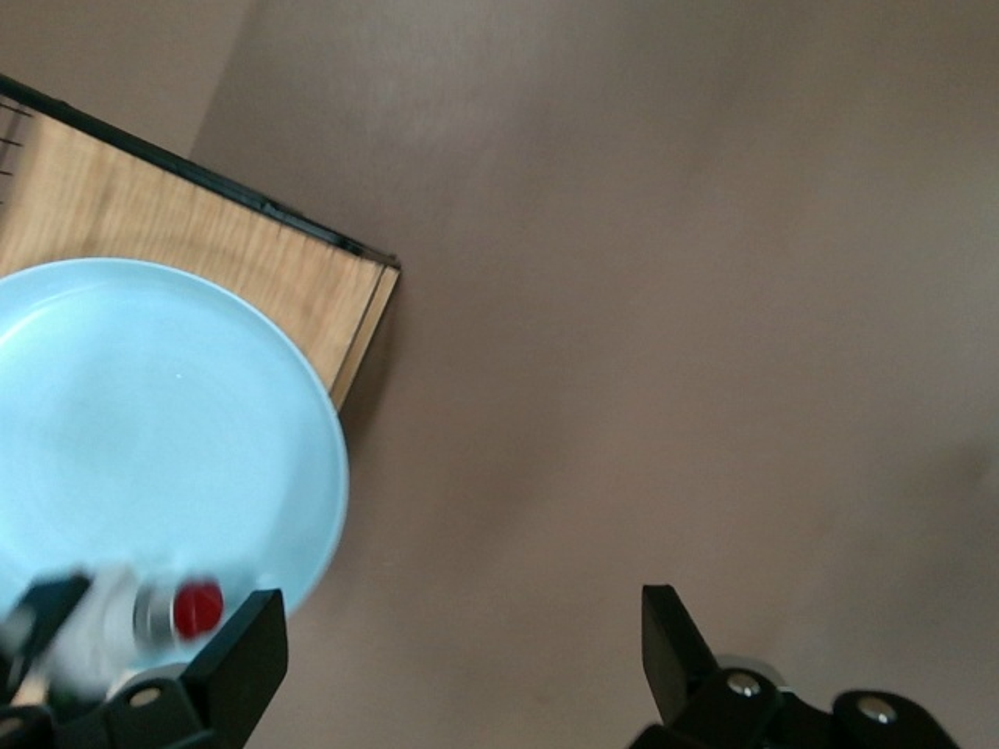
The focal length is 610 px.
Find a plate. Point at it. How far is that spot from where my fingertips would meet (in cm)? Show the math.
Where the fingertips would meet: at (463, 596), depth ≈ 16.4 cm
Plate: at (172, 437), depth ≈ 27.3 cm
Forward = object depth − fingertip depth = 27.3 − 16.4 = 10.9 cm
Right of the fingertips ≈ -14.0 cm
Down from the fingertips ≈ -3.2 cm
Distance = √(forward² + right² + down²) = √(10.9² + (-14.0)² + (-3.2)²) = 18.0 cm
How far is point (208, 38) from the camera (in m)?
0.388
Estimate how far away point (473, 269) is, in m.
0.435
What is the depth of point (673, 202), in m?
0.443
